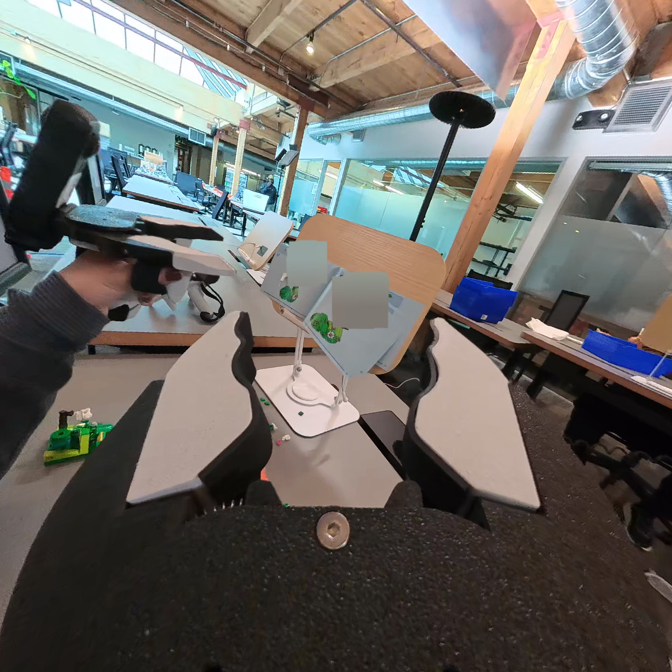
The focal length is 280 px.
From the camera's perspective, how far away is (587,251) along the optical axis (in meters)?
3.063

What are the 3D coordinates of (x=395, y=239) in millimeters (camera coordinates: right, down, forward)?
(106, -171, 499)

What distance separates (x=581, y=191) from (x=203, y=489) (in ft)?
14.771

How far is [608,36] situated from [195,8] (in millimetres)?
5158

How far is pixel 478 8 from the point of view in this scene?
76.98 inches

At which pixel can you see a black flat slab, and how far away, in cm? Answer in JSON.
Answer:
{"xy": [382, 425], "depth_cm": 61.5}

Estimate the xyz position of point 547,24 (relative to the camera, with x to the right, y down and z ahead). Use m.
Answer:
(1.633, -2.400, 2.173)

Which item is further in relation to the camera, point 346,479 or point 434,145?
point 434,145

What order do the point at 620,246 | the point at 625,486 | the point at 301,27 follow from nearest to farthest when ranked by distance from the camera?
the point at 625,486, the point at 620,246, the point at 301,27

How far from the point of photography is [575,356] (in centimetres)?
128.8

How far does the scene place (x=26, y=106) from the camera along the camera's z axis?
448.5cm

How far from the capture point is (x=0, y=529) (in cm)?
28.3

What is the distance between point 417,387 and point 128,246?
7.798 feet

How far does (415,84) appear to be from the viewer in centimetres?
472.2

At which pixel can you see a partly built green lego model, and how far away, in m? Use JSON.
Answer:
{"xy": [76, 440], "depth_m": 0.364}

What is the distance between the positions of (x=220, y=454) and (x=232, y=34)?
20.930 ft

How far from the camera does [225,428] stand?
7.1 cm

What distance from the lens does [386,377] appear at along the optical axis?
2433 millimetres

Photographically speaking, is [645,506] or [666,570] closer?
[666,570]
